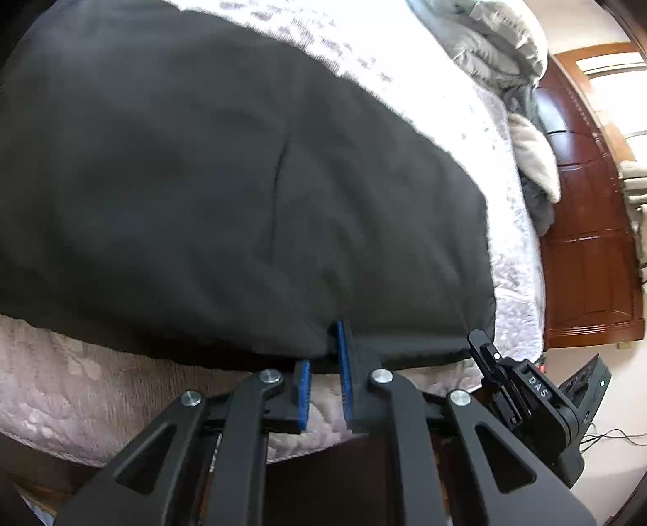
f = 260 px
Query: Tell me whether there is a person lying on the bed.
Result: No, nobody is there.
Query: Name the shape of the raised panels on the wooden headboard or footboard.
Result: Roughly rectangular
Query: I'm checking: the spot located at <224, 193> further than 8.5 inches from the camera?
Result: No.
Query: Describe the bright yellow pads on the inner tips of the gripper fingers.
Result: The pads on the gripper's inner tips are blue, not yellow.
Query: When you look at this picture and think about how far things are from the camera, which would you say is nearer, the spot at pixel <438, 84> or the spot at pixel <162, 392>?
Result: The spot at pixel <162, 392>.
